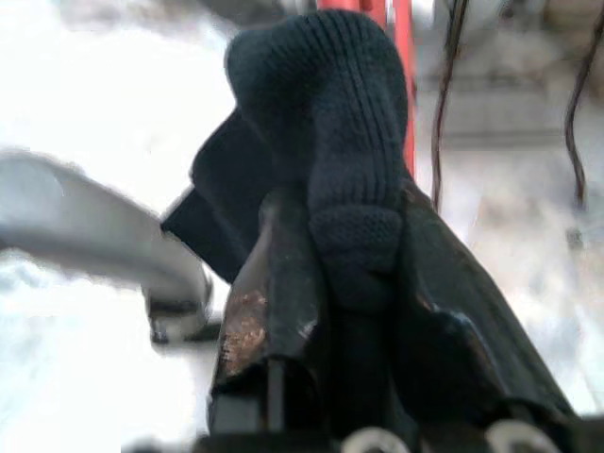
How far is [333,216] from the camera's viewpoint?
0.06 meters

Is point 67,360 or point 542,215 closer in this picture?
point 67,360

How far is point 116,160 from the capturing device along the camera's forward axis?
1.03 meters

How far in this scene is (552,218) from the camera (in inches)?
40.89

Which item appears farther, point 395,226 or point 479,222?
point 479,222

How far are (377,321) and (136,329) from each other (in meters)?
0.90

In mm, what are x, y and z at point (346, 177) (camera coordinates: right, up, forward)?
(7, 8, 65)

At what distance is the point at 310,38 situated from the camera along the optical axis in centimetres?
6.5

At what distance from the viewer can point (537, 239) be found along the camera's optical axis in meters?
1.00

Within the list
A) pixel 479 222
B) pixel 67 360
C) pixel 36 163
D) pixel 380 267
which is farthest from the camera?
pixel 479 222

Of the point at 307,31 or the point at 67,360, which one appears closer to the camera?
the point at 307,31

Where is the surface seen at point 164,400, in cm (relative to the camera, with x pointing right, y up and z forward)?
(-28.3, -36.3, 77.0)

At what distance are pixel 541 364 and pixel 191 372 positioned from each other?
0.83m

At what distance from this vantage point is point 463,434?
0.212 feet

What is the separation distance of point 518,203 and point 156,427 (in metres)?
1.06

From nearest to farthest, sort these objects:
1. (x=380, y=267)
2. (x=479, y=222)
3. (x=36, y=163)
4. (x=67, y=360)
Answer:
(x=380, y=267) → (x=36, y=163) → (x=67, y=360) → (x=479, y=222)

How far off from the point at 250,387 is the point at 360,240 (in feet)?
0.12

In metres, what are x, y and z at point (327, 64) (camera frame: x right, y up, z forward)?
(0.004, 0.027, 0.066)

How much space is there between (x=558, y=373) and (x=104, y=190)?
0.94 metres

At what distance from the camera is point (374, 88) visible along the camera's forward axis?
0.07 meters

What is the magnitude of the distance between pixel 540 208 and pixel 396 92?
3.882 ft

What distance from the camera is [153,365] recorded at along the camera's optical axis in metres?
0.81

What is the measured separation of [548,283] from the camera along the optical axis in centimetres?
92.6
